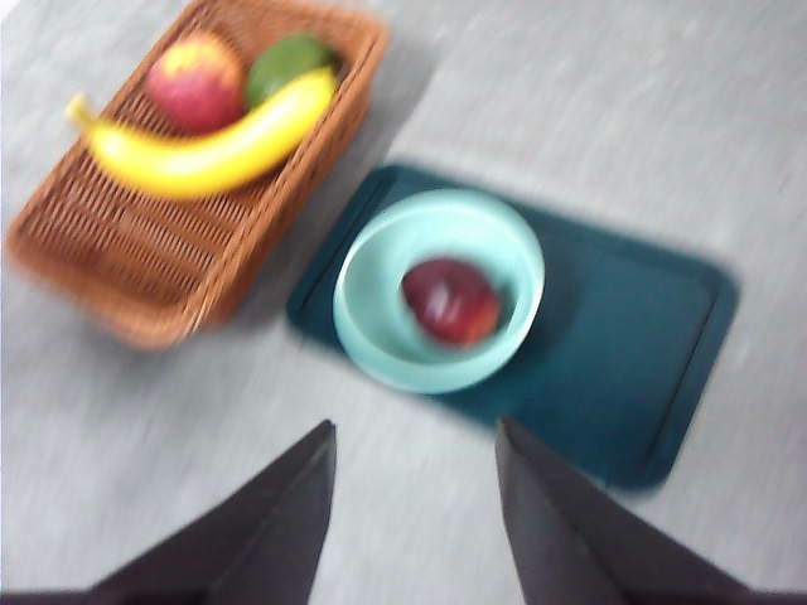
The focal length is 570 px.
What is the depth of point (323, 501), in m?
0.109
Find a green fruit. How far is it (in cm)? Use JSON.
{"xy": [288, 64], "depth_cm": 41.8}
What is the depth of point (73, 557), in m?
0.369
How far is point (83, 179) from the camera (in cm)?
43.8
